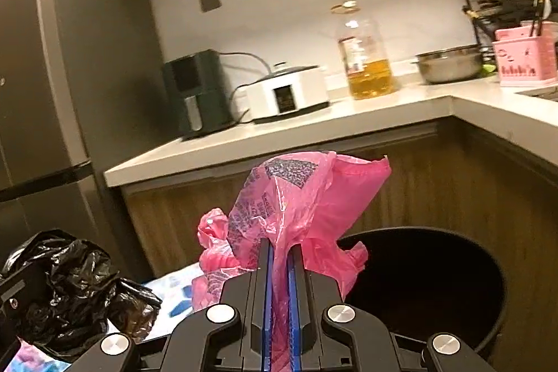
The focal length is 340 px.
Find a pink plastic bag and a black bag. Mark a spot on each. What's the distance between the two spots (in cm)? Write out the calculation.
Pink plastic bag: pixel (305, 198), depth ≈ 12.9 cm
Black bag: pixel (89, 293), depth ≈ 16.3 cm
Difference in the image plane ≈ 13.4 cm
Depth difference = 16.3 - 12.9 = 3.4 cm
Distance = √(difference in the image plane² + depth difference²) = √(13.4² + 3.4²) = 13.8 cm
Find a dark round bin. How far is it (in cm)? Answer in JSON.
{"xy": [426, 281], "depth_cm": 34.2}
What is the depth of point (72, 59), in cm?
84.3
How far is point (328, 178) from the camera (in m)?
0.13
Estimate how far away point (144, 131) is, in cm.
117.9
